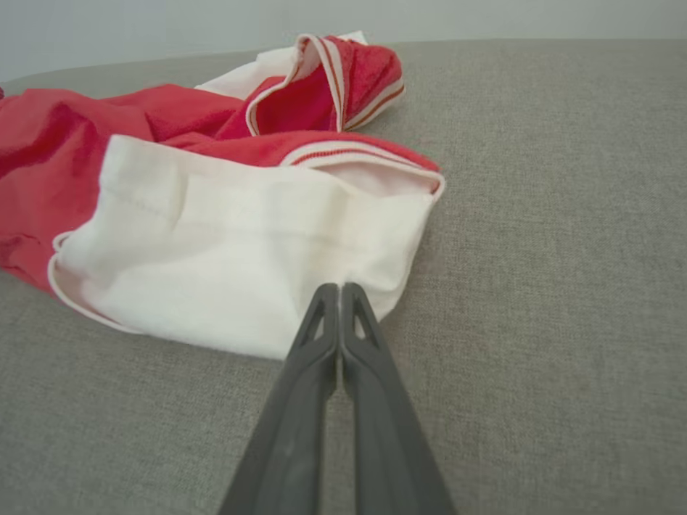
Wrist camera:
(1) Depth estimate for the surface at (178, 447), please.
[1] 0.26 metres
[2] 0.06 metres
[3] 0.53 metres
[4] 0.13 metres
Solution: [4]
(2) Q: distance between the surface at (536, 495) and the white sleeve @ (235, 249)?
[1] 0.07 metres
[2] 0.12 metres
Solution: [2]
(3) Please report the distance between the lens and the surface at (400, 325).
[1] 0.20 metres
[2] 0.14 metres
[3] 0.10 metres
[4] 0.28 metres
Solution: [2]
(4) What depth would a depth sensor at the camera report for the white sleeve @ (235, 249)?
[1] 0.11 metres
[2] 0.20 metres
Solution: [1]
